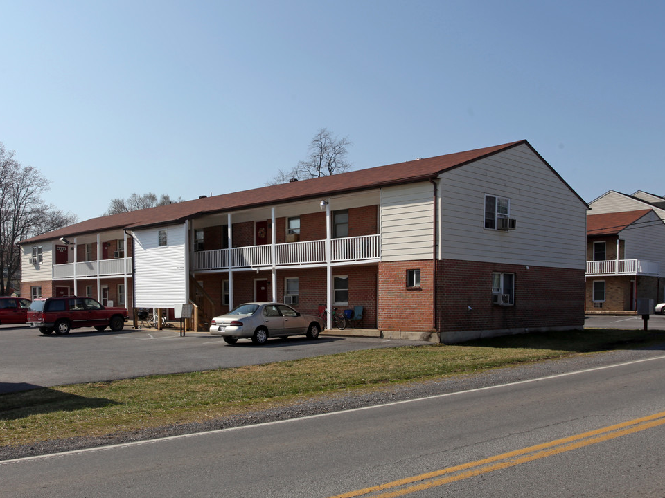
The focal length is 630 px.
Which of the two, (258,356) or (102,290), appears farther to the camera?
(102,290)

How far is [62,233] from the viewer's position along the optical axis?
4153cm

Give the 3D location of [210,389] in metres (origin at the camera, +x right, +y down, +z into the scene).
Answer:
(-2.37, 2.74, 12.27)

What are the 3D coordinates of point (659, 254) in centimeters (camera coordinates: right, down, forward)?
(2348, 38, 4718)

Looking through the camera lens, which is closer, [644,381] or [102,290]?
[644,381]

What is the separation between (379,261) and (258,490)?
17338 millimetres

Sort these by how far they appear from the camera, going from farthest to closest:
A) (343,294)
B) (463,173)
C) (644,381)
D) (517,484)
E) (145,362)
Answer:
(343,294)
(463,173)
(145,362)
(644,381)
(517,484)

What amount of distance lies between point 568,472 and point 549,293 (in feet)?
68.7

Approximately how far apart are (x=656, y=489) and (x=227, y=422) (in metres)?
5.55

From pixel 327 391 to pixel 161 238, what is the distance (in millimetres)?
19985

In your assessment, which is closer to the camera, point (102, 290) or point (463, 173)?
point (463, 173)

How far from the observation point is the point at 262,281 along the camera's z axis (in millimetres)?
30077

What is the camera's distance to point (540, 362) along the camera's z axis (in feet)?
55.4

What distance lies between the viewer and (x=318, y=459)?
6807 millimetres

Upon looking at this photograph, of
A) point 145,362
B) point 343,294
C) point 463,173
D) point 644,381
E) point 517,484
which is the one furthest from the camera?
point 343,294

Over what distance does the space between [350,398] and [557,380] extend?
179 inches

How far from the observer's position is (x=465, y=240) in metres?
22.0

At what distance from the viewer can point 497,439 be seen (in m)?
7.58

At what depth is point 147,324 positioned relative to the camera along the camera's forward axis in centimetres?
3138

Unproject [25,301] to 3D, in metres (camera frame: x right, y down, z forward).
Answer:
(-17.60, 3.05, 35.51)

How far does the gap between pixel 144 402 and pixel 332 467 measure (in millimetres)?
5525

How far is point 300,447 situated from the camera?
7.44m

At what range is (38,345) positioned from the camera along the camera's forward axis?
21586 millimetres
